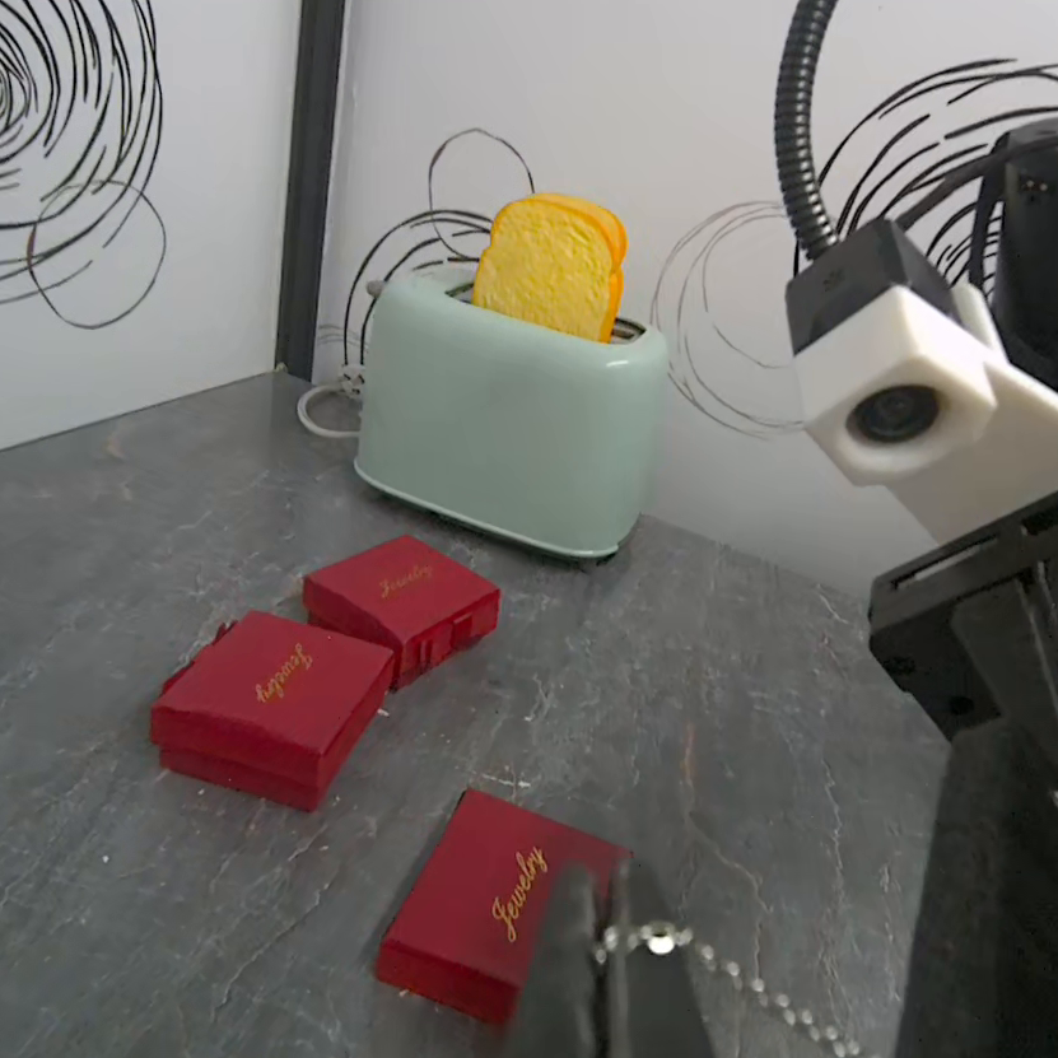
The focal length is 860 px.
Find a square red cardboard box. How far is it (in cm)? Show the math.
Position in the image: (265, 714)
Opposite edges: (174, 676), (361, 734)
Apparent size = √((361 - 174)² + (734 - 676)²) = 196 px
Physical size ≈ 9.3 cm
Depth = focal length × physical size / apparent size = 860 × 9.3 / 196 = 40.8 cm
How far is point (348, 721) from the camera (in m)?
0.411
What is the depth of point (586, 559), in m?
0.660
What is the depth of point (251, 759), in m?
0.395
